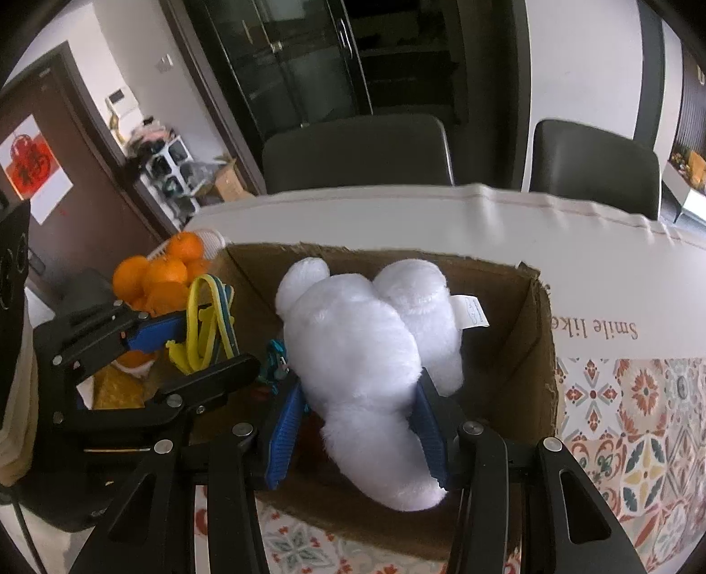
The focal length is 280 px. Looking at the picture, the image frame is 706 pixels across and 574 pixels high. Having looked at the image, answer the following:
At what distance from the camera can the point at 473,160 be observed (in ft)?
4.362

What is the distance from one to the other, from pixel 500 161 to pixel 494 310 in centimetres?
148.5

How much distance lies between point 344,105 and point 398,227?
113.6cm

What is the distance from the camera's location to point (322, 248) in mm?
182

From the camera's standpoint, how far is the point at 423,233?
1.261 ft

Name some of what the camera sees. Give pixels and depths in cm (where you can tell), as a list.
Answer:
- patterned cloth (632,413)
- open cardboard box (539,354): 11.5 cm
- white plush toy (370,354): 9.9 cm

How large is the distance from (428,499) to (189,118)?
1863 mm

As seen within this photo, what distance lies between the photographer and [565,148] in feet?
1.192

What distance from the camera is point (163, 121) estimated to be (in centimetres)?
123.1

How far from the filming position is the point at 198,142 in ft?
4.468

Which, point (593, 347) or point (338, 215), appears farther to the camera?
point (338, 215)

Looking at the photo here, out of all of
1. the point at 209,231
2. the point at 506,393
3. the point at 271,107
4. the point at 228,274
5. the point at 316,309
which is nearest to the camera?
the point at 316,309

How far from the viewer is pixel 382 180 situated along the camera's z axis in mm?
477

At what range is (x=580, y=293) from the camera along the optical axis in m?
0.264

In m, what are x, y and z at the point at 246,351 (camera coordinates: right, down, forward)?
(-0.103, 0.062, 0.252)

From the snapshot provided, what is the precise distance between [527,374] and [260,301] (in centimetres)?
23.6

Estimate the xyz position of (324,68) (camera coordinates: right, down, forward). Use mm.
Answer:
(-138, -1046, 1025)

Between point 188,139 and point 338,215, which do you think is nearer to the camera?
point 338,215
